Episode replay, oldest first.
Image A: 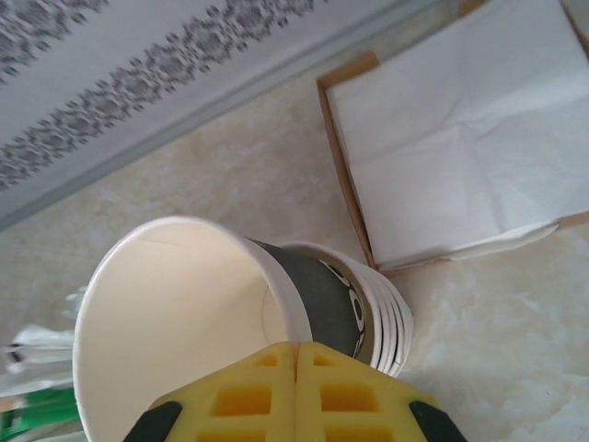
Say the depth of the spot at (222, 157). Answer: 48.0cm
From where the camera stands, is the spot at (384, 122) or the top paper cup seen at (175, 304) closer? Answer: the top paper cup seen at (175, 304)
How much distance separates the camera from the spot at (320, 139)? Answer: 42.0cm
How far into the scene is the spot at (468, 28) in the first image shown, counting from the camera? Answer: 32.6cm
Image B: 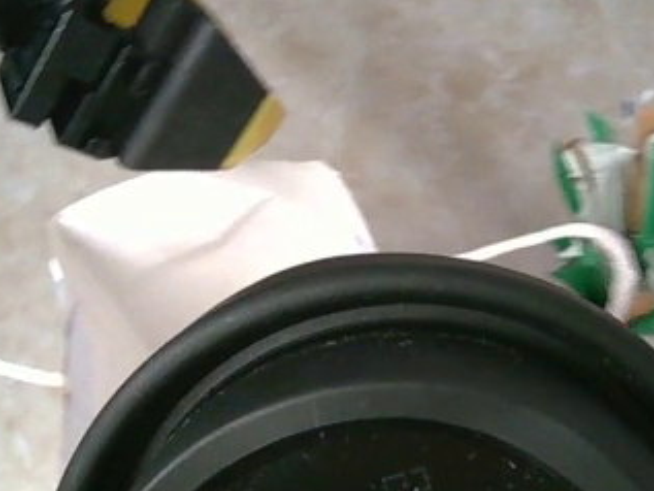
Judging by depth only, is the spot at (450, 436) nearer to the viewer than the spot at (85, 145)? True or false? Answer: true
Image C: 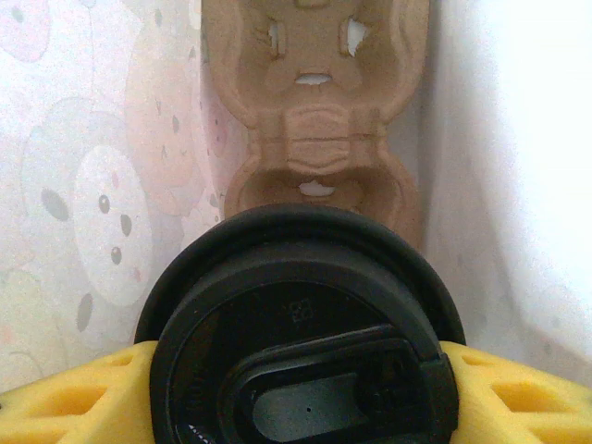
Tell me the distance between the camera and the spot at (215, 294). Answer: 7.5cm
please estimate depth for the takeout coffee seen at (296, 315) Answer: 7.9cm
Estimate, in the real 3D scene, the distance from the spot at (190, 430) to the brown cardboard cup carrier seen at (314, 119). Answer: 14.7cm
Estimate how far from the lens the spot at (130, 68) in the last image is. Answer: 12.0cm
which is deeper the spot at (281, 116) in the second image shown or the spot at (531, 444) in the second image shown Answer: the spot at (281, 116) in the second image shown
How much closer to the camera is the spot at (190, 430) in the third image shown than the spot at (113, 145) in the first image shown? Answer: 49.7cm
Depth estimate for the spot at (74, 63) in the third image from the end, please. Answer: 42.9cm
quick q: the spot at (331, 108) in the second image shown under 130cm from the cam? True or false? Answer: true
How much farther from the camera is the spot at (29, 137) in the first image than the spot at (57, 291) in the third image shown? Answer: 43.7cm
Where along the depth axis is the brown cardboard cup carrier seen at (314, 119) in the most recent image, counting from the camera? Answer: 18.4cm
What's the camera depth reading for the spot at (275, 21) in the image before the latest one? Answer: 75.8cm
